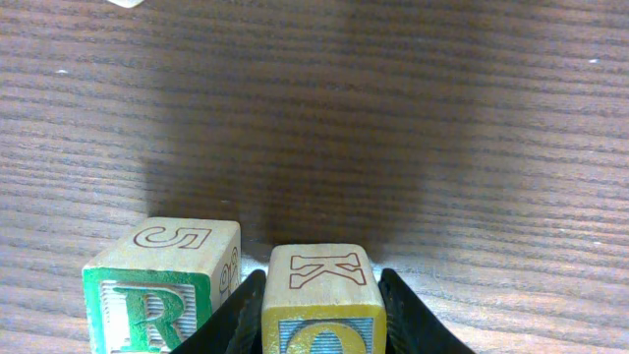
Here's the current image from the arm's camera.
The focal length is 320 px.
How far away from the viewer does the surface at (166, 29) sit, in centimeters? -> Close to 8.7 centimeters.
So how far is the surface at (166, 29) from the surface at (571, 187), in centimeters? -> I get 12.9 centimeters.
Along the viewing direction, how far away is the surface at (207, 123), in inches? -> About 3.7 inches.
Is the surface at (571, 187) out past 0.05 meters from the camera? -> yes
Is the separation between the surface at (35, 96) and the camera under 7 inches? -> yes
